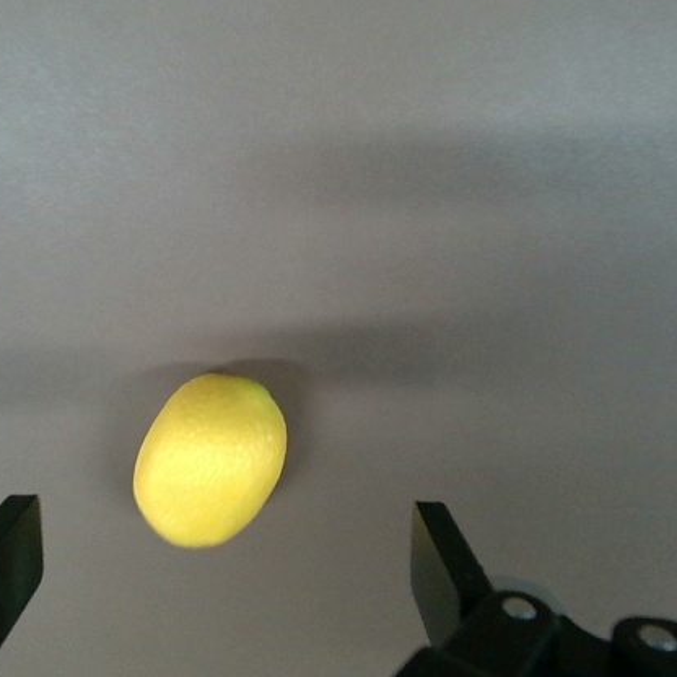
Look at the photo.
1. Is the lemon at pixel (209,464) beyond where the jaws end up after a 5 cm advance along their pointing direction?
Yes.
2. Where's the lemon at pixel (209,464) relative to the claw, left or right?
Left.
